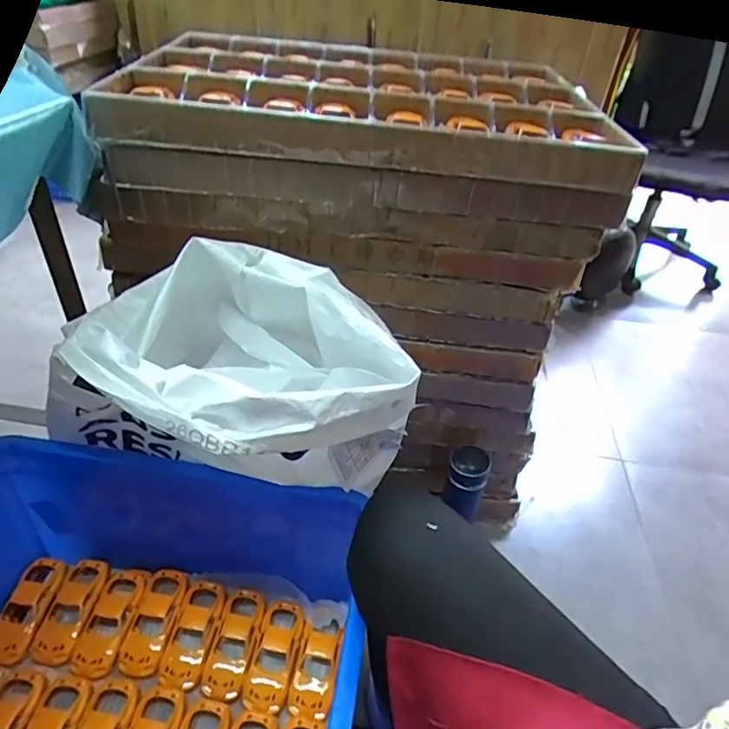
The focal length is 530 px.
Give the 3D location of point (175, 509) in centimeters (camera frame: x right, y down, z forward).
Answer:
(-26.5, 20.4, 75.0)

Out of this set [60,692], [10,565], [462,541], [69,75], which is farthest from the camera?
[69,75]

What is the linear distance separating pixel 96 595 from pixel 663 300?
197.9 cm

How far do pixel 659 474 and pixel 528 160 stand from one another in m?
0.83

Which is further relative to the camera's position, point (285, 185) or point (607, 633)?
point (607, 633)

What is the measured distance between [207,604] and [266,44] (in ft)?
3.13

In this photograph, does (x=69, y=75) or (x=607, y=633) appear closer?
(x=607, y=633)

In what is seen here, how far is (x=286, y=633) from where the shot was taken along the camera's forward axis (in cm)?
69.9

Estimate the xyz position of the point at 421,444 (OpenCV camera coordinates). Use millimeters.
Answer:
(98, 138, 917)

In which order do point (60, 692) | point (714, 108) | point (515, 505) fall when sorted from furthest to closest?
point (714, 108) > point (515, 505) > point (60, 692)

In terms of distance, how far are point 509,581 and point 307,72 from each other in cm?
80.5

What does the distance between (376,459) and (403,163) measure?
1.190ft

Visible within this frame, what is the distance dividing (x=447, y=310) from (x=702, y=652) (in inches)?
27.88

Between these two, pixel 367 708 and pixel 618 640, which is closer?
pixel 367 708

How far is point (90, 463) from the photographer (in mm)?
666

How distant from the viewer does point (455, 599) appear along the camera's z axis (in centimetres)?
40.9

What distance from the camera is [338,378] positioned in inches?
22.79

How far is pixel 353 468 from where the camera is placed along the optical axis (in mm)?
617

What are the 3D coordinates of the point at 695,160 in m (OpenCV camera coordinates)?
(1.081, -0.667, 1.744)

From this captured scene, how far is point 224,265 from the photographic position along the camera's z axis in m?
0.64

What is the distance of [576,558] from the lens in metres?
0.99

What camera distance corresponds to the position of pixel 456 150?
651mm

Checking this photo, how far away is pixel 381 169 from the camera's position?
2.133ft
